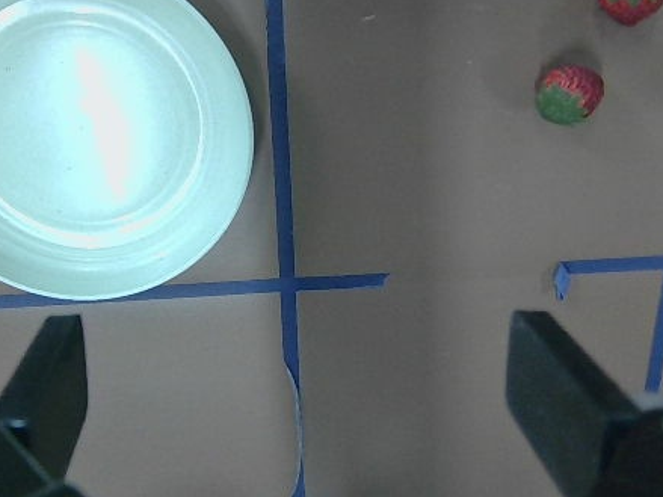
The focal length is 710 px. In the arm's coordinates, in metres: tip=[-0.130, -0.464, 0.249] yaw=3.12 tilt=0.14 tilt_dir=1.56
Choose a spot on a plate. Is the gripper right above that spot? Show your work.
Plate: pixel (70, 118)
Where the gripper would land: (273, 77)
Offset right in the picture ≈ -0.114 m
Offset up in the picture ≈ -0.020 m
Picture right, in the arm's axes = (cos(yaw), sin(yaw)) = (cos(3.12), sin(3.12)) = (-1.000, 0.022)
Picture up, in the arm's axes = (-sin(yaw), cos(yaw)) = (-0.022, -1.000)
Move = offset right · picture right + offset up · picture up = -0.114 · (-1.000, 0.022) + (-0.020) · (-0.022, -1.000) = (0.114, 0.017) m
Goal = tip + move = (-0.130, -0.464) + (0.114, 0.017) = (-0.016, -0.447) m
Length of the move = √(0.114² + 0.017²) = 0.115 m
Lined up (within 0.02 m)? 0.115 ≥ 0.02, so no
